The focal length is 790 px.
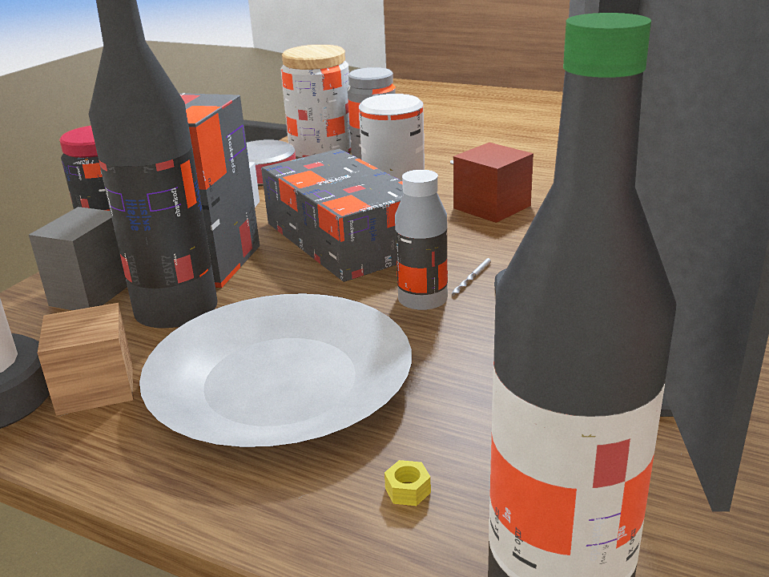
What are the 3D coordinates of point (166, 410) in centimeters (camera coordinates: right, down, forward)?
(-15.5, 8.7, 56.3)

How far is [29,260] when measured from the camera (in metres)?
2.842

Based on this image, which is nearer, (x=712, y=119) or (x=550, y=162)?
(x=712, y=119)

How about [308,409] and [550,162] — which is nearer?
[308,409]

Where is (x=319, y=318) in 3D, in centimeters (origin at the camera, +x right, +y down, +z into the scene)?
(-5.6, 2.6, 67.8)

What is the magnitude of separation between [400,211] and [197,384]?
22.1cm

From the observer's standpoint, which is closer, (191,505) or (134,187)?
(191,505)

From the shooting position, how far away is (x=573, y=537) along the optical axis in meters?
0.361

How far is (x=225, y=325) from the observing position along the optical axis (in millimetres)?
670

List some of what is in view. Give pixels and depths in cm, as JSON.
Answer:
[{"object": "plate", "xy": [275, 370], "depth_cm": 62.7}]

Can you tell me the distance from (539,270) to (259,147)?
75.4 cm

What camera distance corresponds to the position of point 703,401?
38.8cm

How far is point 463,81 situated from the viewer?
1388 mm

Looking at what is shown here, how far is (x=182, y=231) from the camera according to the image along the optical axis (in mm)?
667

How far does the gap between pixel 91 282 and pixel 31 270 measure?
88.97 inches

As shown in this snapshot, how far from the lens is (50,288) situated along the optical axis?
733mm

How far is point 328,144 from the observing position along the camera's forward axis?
1.053 m

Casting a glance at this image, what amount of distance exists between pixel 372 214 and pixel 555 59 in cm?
69.5
